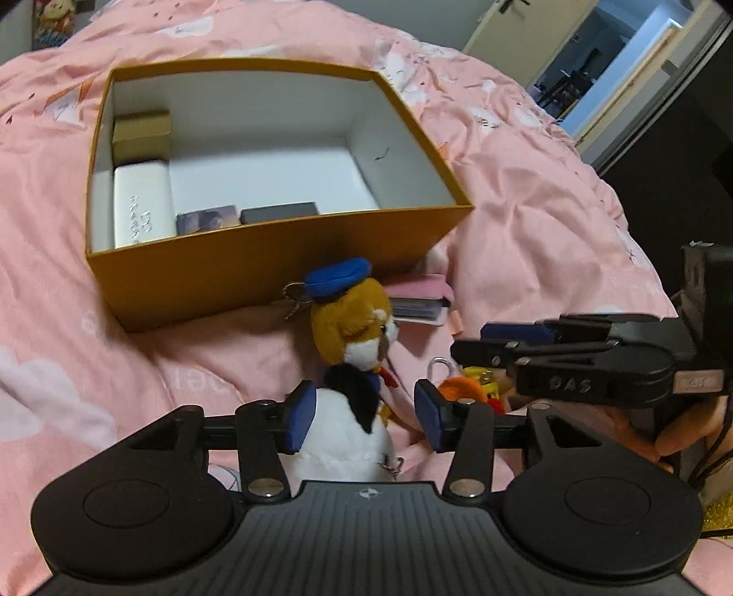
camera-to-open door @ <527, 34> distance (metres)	1.52
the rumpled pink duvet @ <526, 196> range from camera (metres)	0.36
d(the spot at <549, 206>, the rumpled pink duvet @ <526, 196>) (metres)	0.03
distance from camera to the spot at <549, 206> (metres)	0.36
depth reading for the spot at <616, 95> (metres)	2.08
